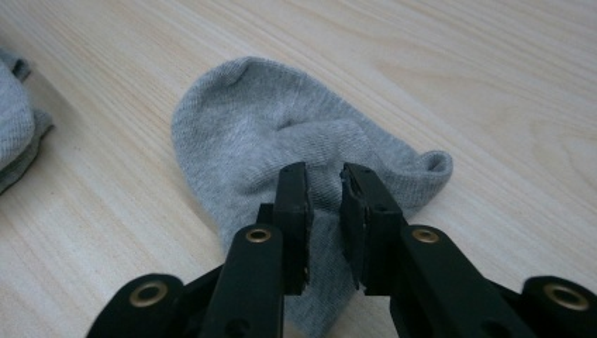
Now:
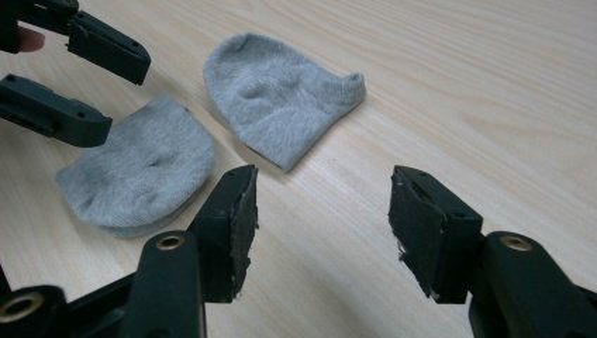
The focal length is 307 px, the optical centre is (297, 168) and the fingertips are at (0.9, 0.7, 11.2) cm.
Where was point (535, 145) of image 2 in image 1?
[455, 96]
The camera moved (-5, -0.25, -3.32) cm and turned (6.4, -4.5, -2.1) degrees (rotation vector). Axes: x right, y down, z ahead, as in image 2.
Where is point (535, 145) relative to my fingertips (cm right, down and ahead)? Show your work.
In image 1: (455, 96)
Lens distortion: small
Without the rotation = (455, 96) rotated by (-6.4, 4.5, 2.1) degrees = (485, 135)
Parallax in x = 485 − 535 = -50 px
Pixels from centre = 485 − 297 = 188 px
Depth = (focal length × move right − pixels from centre × move ahead) / parallax = (307 × (-5) − 188 × (-3.32)) / (-50) = (-1535 − (-624.16)) / (-50) = -910.84 / (-50) = 18.2 cm
Right of the camera = (x − centre x) × depth / focal length = (535 − 297) × 18.2 / 307 = 14.1 cm
Down from the camera = (y − centre y) × depth / focal length = (145 − 168) × 18.2 / 307 = -1.4 cm
From the fingertips = (right, down, depth) − fingertips = (14.1, -1.4, 18.2) − (0.9, 0.7, 11.2) = (13.2, -2.1, 7.0) cm
Would closing now pinch that exact spot? no
